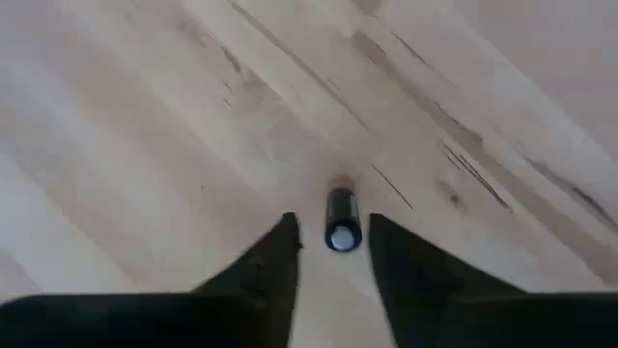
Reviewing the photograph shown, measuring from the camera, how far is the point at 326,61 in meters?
0.157

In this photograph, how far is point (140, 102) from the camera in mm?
166

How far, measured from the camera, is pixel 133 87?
166mm

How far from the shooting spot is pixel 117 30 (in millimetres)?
165

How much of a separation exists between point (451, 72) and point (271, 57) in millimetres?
89

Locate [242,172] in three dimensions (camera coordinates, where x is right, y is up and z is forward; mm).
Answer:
(-33, 0, 163)

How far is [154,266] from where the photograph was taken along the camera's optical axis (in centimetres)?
17.1

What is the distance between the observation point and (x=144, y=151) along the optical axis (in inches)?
6.59

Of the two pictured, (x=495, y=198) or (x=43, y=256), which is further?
(x=43, y=256)

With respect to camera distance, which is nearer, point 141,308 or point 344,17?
point 141,308

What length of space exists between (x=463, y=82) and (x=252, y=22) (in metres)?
0.110

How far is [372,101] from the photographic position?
156 millimetres

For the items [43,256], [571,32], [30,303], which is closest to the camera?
[30,303]

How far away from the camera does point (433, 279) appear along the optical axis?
0.208 feet

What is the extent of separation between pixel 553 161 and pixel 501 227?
0.040m

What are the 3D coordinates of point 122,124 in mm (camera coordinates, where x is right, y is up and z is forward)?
(-100, 26, 168)

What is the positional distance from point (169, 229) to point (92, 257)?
49mm

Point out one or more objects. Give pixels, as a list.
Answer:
- battery (340, 221)
